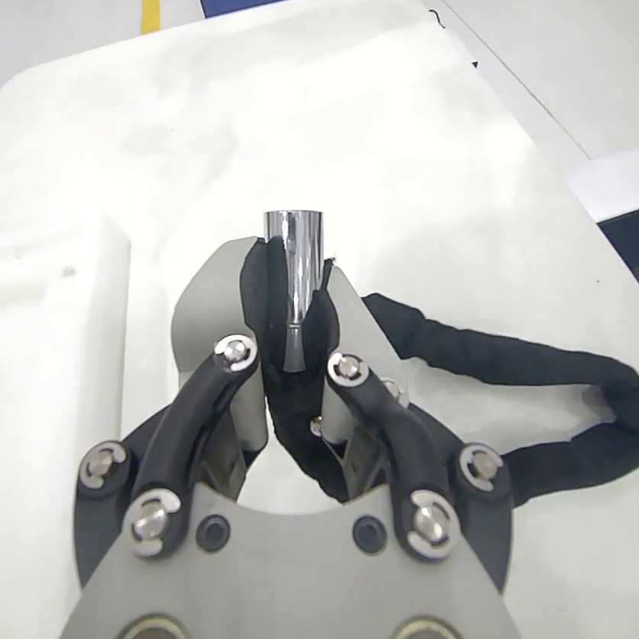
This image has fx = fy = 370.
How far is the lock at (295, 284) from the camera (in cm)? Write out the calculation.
Actual size ≈ 5.1 cm
Endpoints: (292, 209), (299, 371)
Apparent size = sqrt((299 - 292)^2 + (371 - 209)^2) = 162 px
Depth = focal length * actual size / apparent size = 370 * 5.1 / 162 = 11.6 cm
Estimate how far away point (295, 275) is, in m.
0.112
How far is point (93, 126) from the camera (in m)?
0.426
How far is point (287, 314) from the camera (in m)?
0.112
